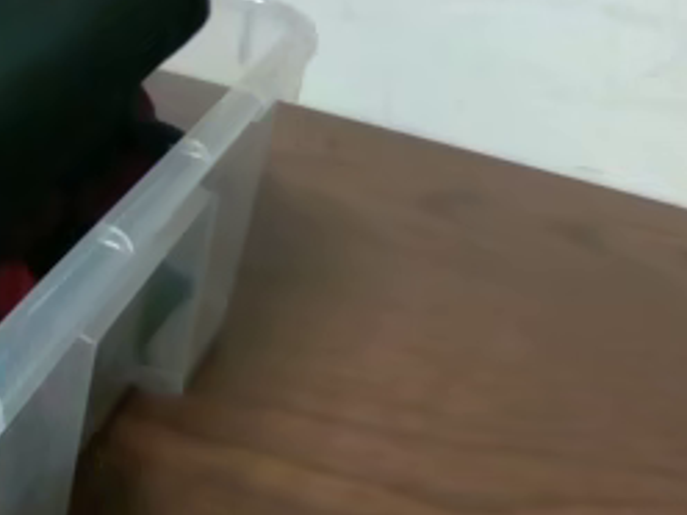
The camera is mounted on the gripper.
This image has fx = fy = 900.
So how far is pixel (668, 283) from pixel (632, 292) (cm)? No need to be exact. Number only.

3

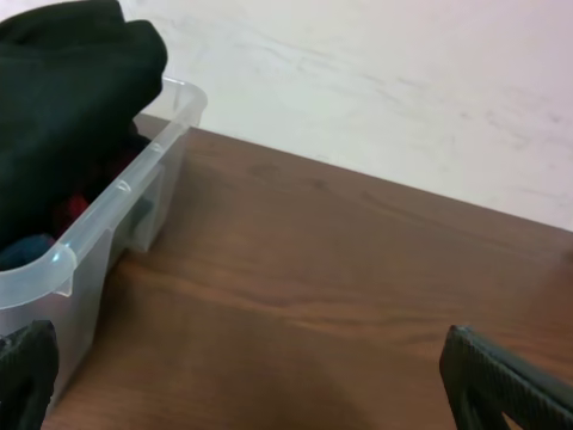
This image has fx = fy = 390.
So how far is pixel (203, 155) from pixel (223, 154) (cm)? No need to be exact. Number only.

3

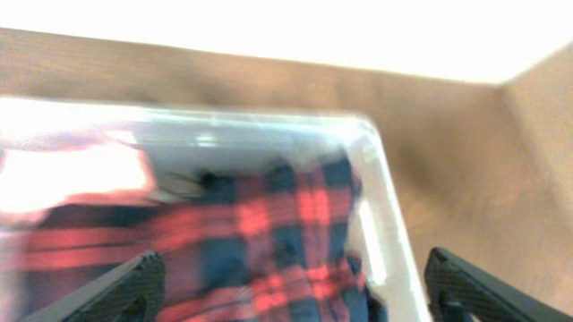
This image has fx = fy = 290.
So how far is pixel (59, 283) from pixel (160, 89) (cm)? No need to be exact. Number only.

28

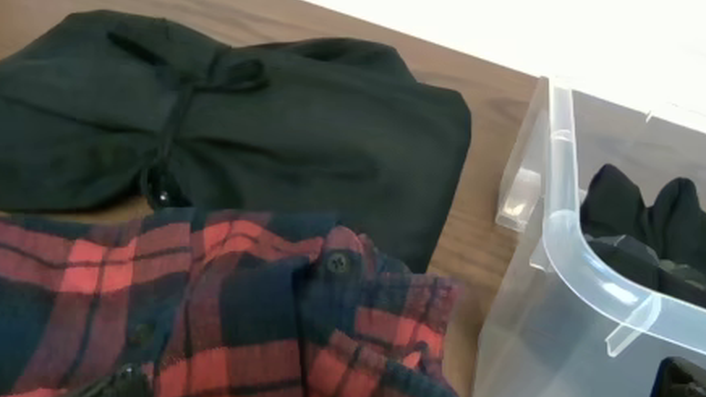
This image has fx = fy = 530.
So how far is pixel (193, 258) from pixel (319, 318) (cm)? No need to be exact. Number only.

6

